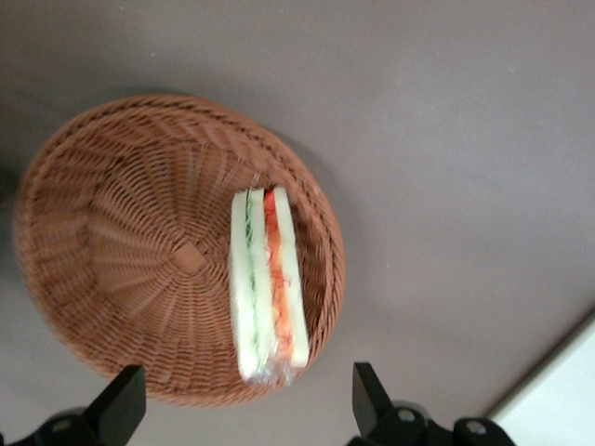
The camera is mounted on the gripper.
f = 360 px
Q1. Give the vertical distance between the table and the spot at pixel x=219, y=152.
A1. about 1.7 centimeters

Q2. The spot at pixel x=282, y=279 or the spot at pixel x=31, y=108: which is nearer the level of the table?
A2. the spot at pixel x=31, y=108

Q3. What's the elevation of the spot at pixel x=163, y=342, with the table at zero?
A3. about 2.3 centimeters

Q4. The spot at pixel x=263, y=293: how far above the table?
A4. about 9.7 centimeters

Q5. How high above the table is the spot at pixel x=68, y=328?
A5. about 5.0 centimeters

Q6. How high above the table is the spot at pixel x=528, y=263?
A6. about 0.0 centimeters

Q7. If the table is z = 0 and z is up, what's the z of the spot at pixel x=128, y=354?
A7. about 3.7 centimeters

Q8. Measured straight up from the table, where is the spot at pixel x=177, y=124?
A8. about 3.4 centimeters

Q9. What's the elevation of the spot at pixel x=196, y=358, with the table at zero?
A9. about 2.7 centimeters

